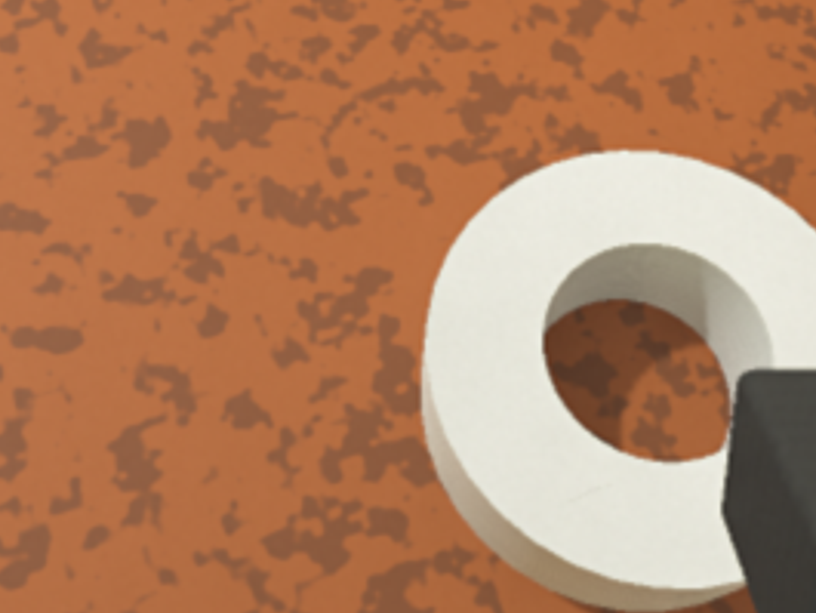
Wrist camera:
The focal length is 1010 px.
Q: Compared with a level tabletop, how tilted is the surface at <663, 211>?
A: 0°
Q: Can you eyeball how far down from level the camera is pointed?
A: 66°
